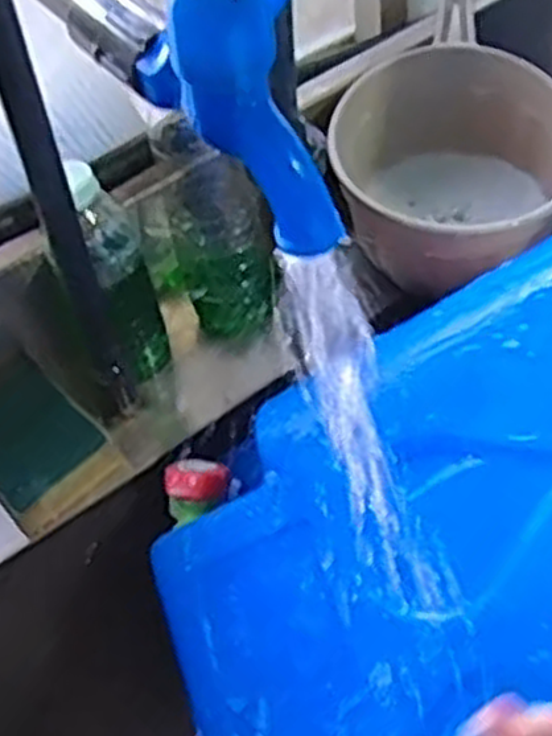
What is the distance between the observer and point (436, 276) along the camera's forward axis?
646mm

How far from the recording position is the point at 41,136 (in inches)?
18.37

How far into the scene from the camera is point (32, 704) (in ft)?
3.454

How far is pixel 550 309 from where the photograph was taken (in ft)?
1.415

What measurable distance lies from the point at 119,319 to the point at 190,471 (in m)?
0.111

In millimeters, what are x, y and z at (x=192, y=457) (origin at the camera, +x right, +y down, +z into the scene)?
(-53, 56, 611)

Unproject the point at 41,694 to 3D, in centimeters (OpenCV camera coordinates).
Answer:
(-25.0, 34.6, 106.1)

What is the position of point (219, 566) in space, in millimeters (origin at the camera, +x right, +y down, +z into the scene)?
(-31, 109, 546)

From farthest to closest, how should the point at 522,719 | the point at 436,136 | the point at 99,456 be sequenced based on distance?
the point at 436,136 → the point at 99,456 → the point at 522,719

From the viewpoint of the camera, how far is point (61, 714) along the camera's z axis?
1064 mm

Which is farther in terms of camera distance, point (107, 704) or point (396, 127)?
point (107, 704)

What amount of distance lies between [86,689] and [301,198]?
0.924 m

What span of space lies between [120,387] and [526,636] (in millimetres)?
311

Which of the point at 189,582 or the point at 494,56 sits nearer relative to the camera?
the point at 189,582

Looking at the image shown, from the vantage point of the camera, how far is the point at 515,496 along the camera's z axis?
1.420ft

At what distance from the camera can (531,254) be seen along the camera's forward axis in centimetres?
45.5

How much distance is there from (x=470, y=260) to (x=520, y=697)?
28.9 centimetres

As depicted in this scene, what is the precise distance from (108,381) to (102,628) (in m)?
0.583

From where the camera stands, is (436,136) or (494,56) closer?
(494,56)

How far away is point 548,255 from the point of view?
1.467 feet

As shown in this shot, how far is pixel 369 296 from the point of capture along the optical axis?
2.271 feet

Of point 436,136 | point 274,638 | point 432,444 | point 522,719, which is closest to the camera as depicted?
point 522,719

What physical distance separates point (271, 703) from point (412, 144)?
1.459ft
